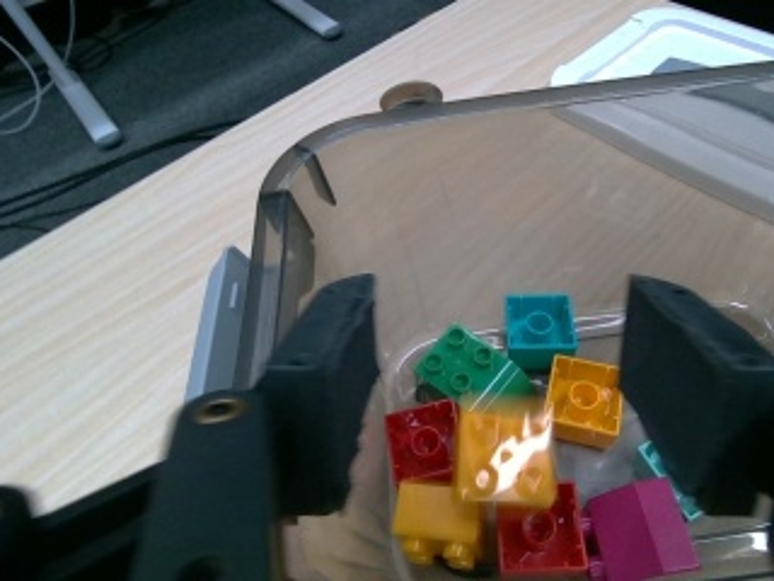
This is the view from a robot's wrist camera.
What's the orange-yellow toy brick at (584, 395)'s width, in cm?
about 3.2 cm
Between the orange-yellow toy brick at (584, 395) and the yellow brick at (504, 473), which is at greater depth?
the orange-yellow toy brick
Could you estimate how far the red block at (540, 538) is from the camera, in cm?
about 19.6 cm
